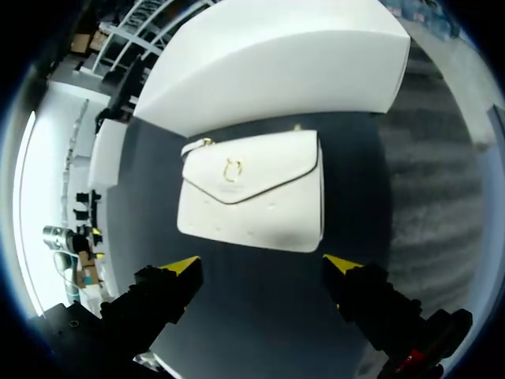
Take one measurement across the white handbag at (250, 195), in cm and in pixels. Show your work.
Actual size ~ 12.6 cm
Edges: (250, 137), (250, 245)
Size in pixels = 245 - 137 = 108 px
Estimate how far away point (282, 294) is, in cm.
21.9
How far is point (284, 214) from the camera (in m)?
0.164
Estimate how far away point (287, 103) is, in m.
0.208
